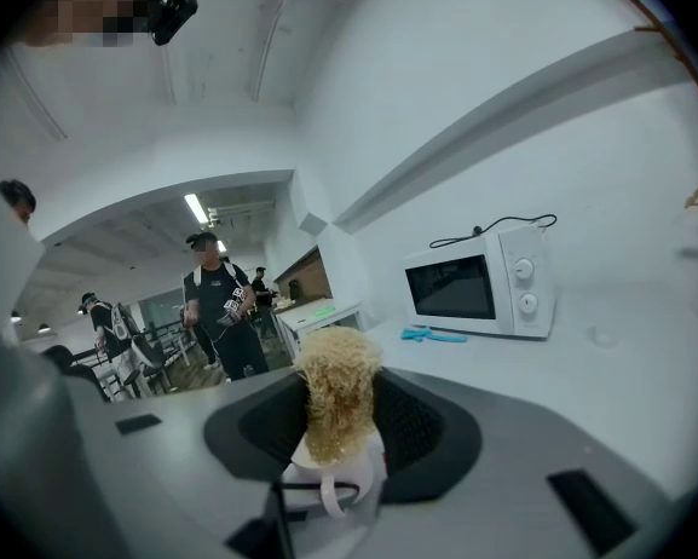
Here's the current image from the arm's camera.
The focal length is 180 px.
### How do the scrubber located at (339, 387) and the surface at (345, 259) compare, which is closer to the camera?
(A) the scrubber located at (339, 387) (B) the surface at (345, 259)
A

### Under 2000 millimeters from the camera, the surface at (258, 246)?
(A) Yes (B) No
B

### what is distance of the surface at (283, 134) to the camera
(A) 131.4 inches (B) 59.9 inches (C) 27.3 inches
B

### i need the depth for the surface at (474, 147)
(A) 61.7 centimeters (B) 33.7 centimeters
A

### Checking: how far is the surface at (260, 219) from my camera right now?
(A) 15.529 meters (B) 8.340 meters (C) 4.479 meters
C

